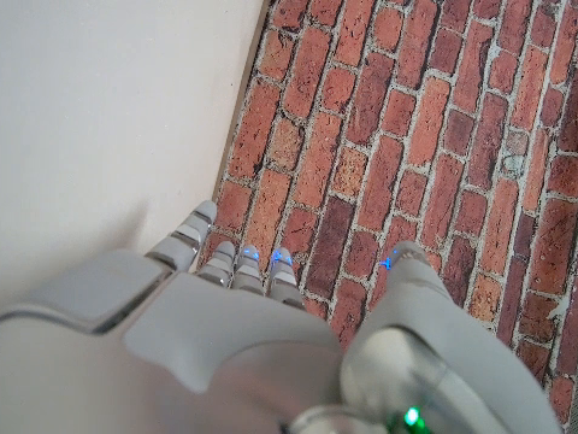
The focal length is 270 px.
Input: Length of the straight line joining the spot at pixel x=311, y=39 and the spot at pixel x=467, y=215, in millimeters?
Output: 467 mm
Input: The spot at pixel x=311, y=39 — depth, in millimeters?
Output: 564 mm
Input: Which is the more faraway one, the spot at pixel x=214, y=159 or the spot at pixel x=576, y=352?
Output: the spot at pixel x=576, y=352
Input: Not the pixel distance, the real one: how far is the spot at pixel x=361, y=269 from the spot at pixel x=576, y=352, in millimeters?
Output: 468 mm
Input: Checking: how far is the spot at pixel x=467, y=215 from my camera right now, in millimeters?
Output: 578 mm
